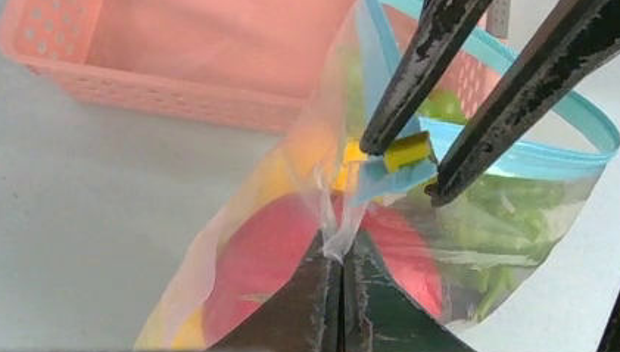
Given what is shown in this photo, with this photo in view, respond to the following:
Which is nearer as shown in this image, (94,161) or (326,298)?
(326,298)

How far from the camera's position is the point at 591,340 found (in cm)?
40.9

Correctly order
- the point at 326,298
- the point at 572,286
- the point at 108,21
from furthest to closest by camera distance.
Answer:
the point at 108,21
the point at 572,286
the point at 326,298

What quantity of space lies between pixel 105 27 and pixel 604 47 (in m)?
0.425

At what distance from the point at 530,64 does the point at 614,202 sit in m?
0.372

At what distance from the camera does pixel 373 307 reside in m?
0.095

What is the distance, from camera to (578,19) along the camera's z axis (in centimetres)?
10.0

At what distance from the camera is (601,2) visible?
0.319ft

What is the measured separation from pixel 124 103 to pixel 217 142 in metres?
0.067

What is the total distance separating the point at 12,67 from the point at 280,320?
0.439 metres

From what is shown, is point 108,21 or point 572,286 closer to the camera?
point 572,286

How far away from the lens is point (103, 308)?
0.416m

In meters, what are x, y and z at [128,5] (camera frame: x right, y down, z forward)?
(-0.132, -0.126, 0.472)

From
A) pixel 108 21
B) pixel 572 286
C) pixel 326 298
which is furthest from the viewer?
pixel 108 21

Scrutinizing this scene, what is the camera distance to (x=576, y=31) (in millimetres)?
101

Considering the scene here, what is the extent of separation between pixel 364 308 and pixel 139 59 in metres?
0.401

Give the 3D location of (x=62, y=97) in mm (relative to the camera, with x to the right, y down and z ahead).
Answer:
(-173, -55, 457)

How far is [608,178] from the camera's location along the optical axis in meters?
0.438

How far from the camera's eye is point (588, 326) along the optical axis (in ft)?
1.348

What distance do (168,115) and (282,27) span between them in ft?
0.342

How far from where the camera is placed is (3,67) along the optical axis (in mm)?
464

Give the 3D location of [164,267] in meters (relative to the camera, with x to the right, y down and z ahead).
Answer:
(-0.094, 0.059, 0.423)
